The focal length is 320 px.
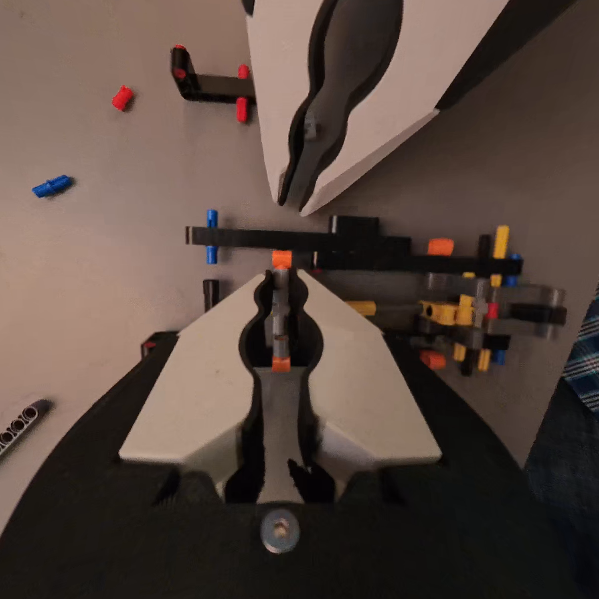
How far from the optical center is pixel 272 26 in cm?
9.5

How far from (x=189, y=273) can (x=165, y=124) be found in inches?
2.75

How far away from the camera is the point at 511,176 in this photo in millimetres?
170

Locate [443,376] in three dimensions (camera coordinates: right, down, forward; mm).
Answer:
(74, 41, 174)

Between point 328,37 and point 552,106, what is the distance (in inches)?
4.57

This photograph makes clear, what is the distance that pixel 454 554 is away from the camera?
4.7 cm

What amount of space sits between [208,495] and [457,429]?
0.05 meters

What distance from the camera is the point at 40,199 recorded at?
0.14 m

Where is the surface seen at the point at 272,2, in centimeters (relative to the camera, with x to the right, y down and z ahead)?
(-0.8, -8.2, 9.1)

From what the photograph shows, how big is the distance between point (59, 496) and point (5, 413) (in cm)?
14.2

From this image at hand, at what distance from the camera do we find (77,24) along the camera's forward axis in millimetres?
142

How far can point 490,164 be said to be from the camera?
169 millimetres

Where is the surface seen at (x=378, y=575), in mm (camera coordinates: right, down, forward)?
(11, 38, 44)

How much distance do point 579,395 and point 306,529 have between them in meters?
0.23

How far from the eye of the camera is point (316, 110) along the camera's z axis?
0.16 meters

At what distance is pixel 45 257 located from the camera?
147 millimetres

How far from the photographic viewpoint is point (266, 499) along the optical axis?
6.57 inches
